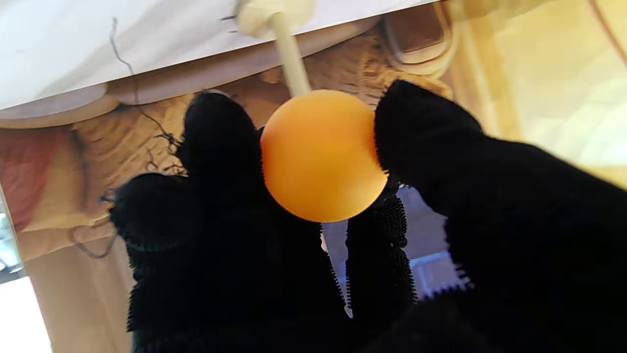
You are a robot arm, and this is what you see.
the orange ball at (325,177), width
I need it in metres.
Around 0.039 m, I'd say.
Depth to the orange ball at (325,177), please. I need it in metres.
It's about 0.089 m away.
